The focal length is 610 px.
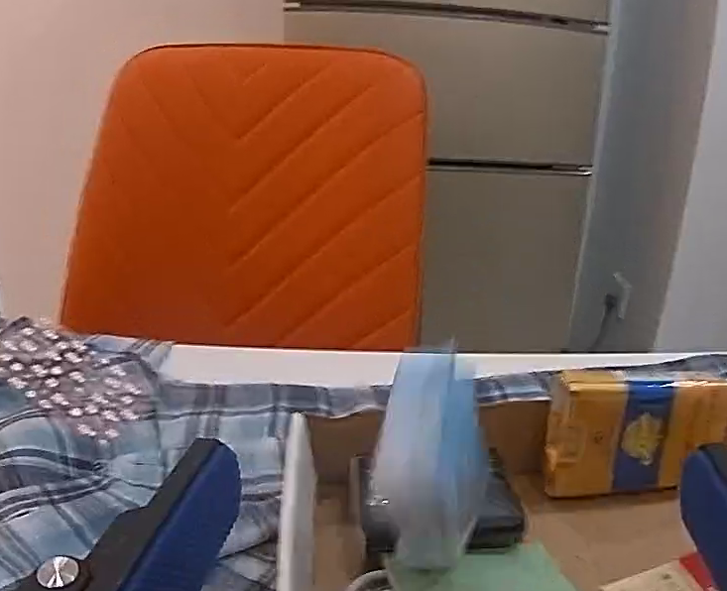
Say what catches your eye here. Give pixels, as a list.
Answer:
- light blue soft pack [438, 461]

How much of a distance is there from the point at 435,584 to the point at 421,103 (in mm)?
398

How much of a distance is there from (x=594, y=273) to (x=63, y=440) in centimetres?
146.9

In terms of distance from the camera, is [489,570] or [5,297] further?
[5,297]

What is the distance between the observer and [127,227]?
1.885 ft

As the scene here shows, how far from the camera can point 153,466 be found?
265mm

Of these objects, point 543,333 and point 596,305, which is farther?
point 596,305

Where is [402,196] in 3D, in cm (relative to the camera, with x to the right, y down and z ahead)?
(3.1, -8.1, 49.4)

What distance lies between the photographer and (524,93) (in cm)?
90.1

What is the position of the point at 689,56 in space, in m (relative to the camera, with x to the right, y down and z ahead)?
(0.634, -0.480, 1.015)

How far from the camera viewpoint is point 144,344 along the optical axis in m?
0.372

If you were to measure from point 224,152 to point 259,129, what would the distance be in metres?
0.040

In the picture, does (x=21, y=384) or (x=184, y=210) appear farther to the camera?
(x=184, y=210)

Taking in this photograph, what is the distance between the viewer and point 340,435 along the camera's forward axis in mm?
252

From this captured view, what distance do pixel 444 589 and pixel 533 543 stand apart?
58 mm

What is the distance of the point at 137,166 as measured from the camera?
1.846 ft

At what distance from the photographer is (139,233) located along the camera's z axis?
573 millimetres

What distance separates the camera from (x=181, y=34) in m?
1.316
